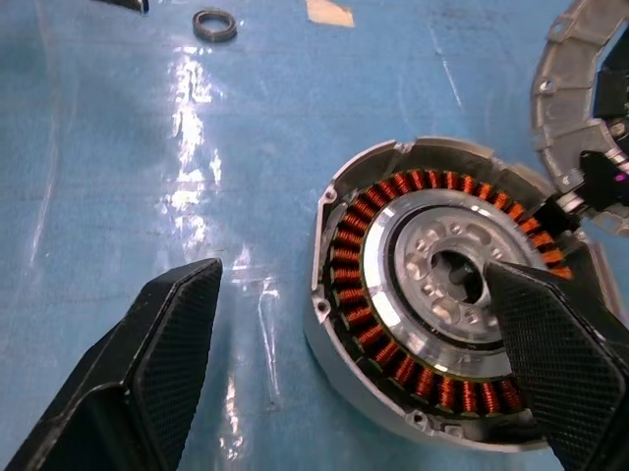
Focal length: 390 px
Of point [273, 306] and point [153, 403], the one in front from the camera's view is point [153, 403].
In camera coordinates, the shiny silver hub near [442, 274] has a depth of 11.7 centimetres.
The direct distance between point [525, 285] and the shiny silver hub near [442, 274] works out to 3.5 centimetres.
